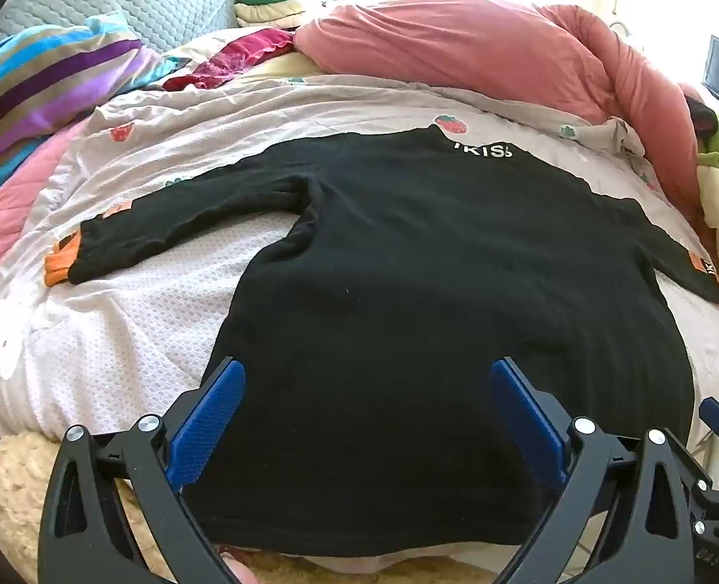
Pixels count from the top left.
### camera to point (289, 109) distance pls
Give it in cm. No need to be exact.
41 centimetres

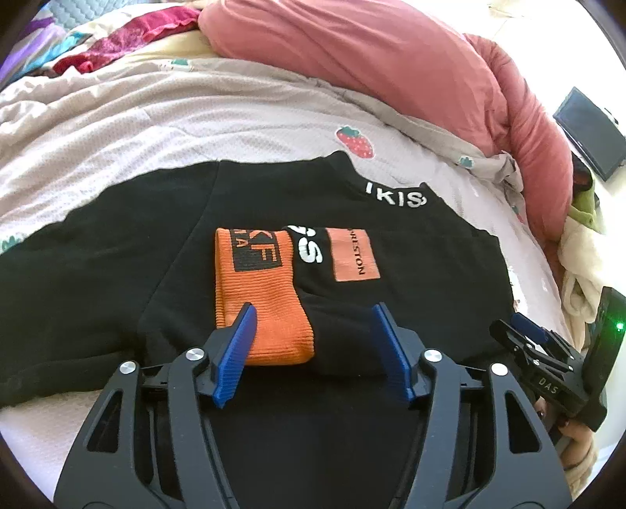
### camera to point (389, 434) distance pls
Give it in cm. No need to be exact.
11 centimetres

